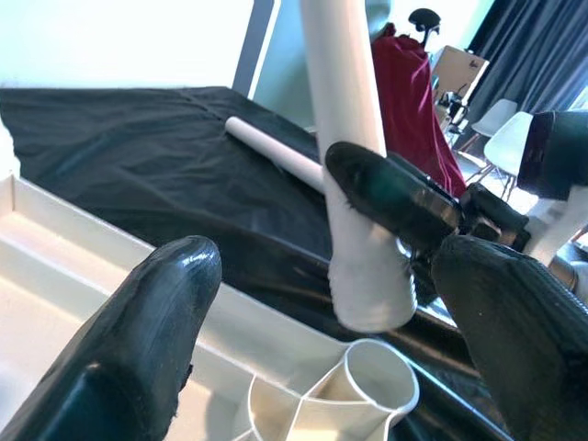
Q: Give me the range from the camera to point (344,196).
Options: 2.6 centimeters | 20.5 centimeters | 10.3 centimeters | 5.2 centimeters
A: 20.5 centimeters
Q: Give me the range from the camera to point (272,151).
Options: 94.9 centimeters | 58.9 centimeters
A: 58.9 centimeters
Q: Give me the range from the camera to point (510,228).
Options: 20.8 centimeters | 12.5 centimeters
A: 20.8 centimeters
